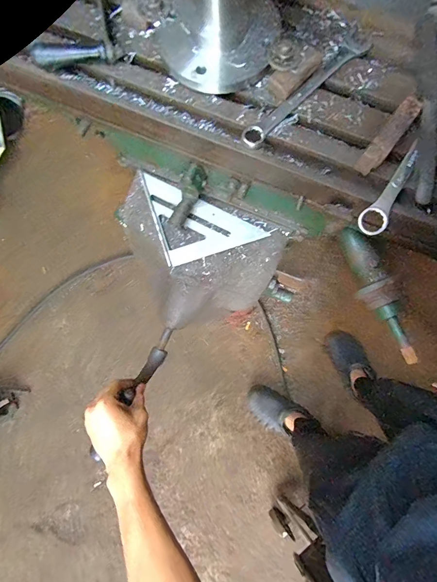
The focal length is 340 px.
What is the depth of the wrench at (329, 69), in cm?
45.1
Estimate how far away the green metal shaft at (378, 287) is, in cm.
51.4
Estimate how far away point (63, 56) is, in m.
0.439
